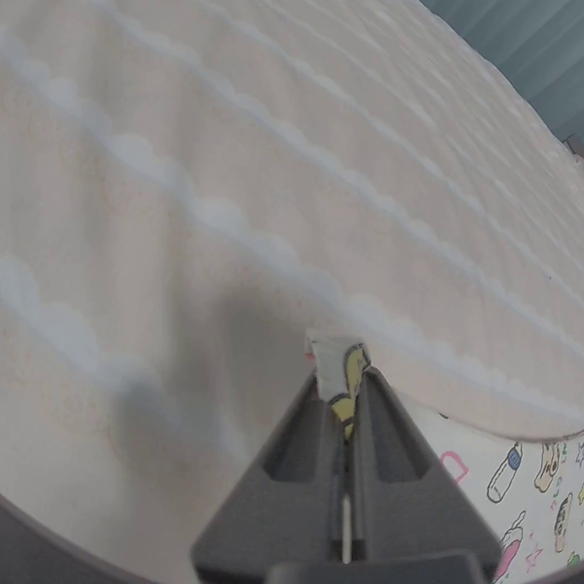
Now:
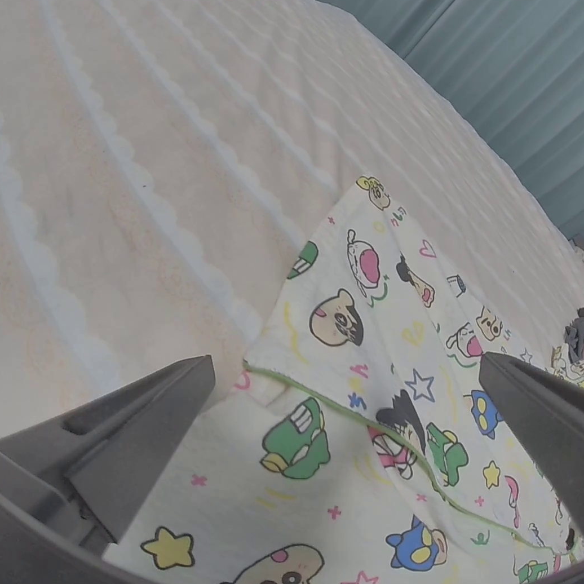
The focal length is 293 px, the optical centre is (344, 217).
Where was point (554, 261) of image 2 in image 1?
[571, 201]
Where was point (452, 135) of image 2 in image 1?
[428, 45]
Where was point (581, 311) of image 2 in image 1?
out of view
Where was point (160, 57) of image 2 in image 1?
out of view
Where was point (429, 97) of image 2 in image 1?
out of view
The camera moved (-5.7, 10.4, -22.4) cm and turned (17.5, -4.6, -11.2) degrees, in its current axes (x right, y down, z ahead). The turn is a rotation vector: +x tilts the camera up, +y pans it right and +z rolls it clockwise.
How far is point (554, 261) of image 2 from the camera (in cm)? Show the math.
Same point in image 1: (571, 201)
Lens distortion: too large to triangulate
Estimated depth ≈ 70.8 cm
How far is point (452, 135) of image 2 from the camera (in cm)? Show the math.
Same point in image 1: (428, 45)
Lens distortion: too large to triangulate
Estimated depth ≈ 76.9 cm
